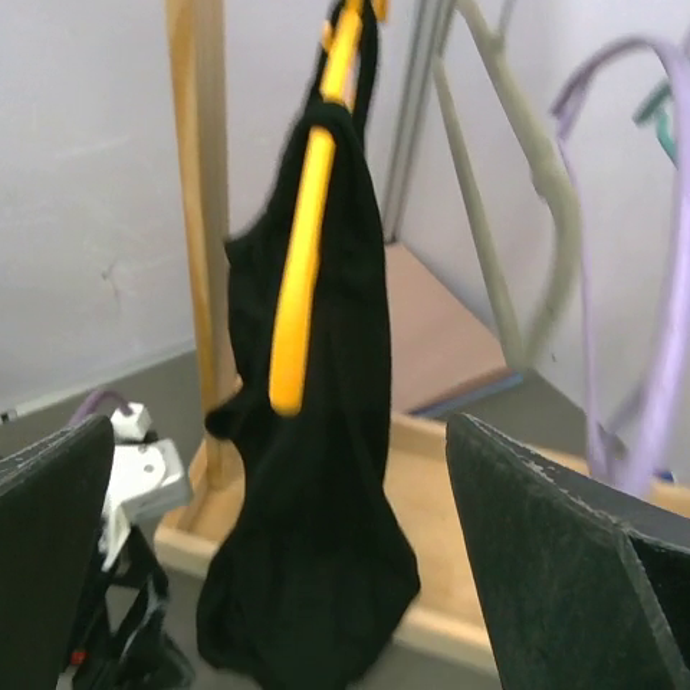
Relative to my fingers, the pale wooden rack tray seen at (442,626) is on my right.
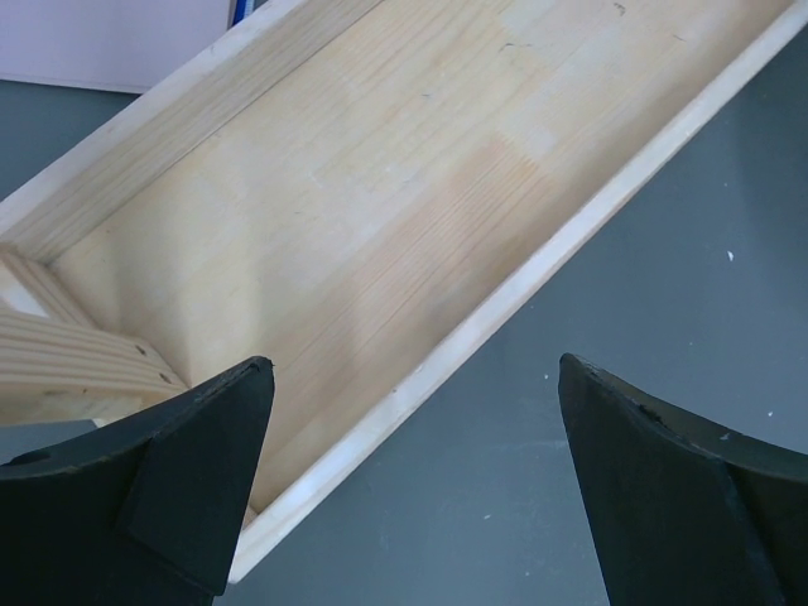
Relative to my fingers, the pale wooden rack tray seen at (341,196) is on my left.
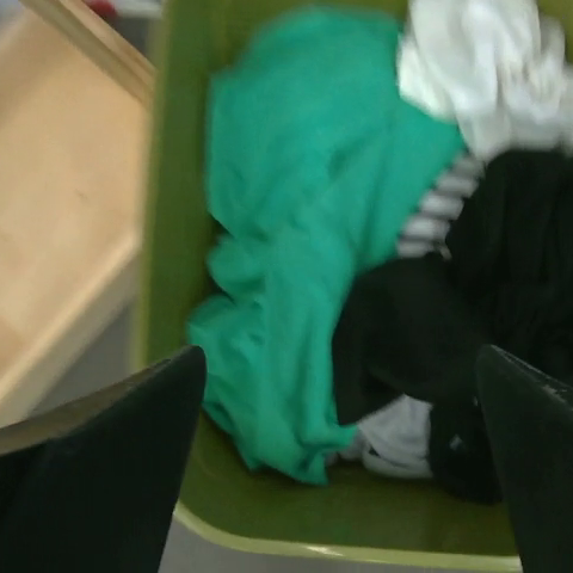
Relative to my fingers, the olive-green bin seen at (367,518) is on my right.
